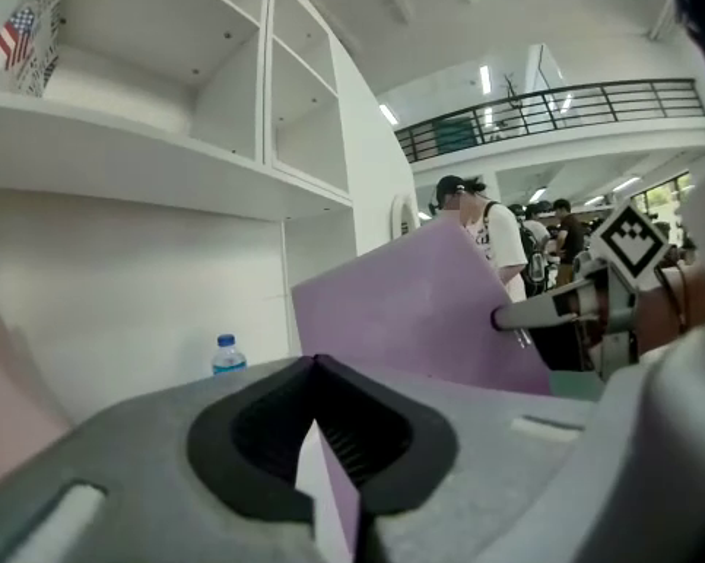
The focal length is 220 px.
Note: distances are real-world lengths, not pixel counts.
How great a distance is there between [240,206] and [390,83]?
186.55 inches

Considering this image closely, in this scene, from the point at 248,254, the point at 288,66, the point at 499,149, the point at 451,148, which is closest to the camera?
the point at 288,66

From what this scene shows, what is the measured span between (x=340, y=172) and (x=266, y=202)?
21.1 centimetres

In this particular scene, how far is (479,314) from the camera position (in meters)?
0.223

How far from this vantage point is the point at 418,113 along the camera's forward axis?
12.055ft

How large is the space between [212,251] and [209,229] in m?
0.054

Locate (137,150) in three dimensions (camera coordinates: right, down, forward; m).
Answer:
(-0.226, -0.136, 0.141)

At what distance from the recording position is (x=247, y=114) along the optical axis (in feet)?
0.843

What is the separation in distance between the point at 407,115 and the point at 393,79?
79.3 cm

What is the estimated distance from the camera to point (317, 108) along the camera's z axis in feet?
1.673

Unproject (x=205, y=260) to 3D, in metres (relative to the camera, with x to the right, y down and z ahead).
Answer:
(-0.337, -0.042, 0.435)

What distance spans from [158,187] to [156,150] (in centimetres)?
12.6

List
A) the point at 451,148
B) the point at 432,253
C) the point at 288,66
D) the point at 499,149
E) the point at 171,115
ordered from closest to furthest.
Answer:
1. the point at 432,253
2. the point at 171,115
3. the point at 288,66
4. the point at 499,149
5. the point at 451,148

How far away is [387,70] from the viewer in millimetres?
3138

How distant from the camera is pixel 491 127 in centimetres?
311.7

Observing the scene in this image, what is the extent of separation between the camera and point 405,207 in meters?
1.715

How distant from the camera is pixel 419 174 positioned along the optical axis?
12.054 feet

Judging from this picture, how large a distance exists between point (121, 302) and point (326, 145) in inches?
23.71

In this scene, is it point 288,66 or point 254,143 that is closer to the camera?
point 254,143

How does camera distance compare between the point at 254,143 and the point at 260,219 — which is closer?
the point at 254,143

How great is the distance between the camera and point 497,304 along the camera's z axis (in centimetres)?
22.5

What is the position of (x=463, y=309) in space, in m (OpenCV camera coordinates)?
(0.115, 0.031, 0.225)
